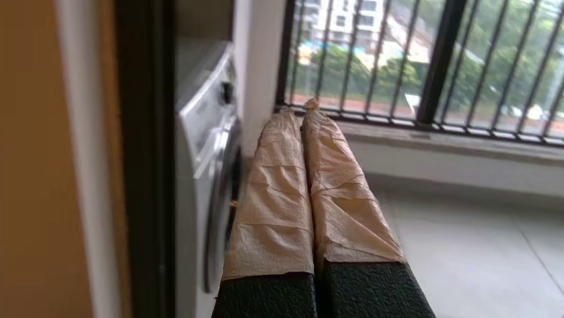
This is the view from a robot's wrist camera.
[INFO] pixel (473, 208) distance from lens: 234 cm.
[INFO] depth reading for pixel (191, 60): 110 cm.
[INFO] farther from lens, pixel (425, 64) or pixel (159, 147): Pixel (425, 64).
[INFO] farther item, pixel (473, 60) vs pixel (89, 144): Pixel (473, 60).
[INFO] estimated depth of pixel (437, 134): 236 cm.
